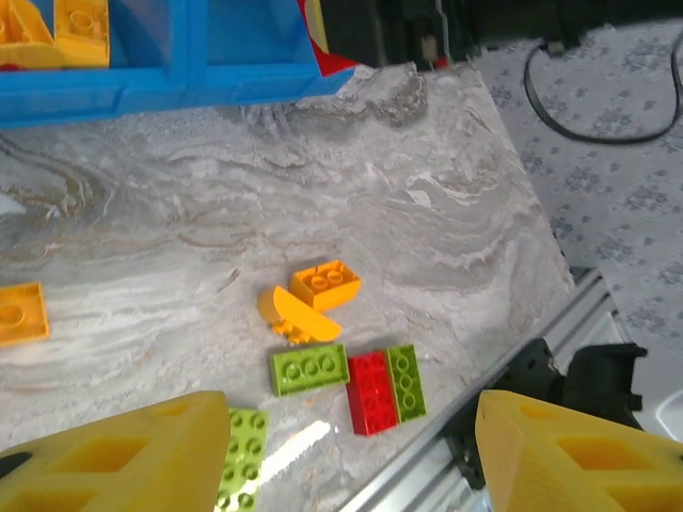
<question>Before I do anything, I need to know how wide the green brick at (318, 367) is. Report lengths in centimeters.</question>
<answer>3.1 cm.</answer>
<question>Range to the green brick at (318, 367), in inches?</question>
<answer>13.0 in.</answer>
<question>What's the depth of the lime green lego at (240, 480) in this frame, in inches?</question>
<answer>10.7 in.</answer>
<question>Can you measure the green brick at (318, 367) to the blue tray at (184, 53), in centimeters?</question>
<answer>24.1 cm.</answer>
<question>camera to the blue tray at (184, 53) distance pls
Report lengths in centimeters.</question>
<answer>26.5 cm.</answer>
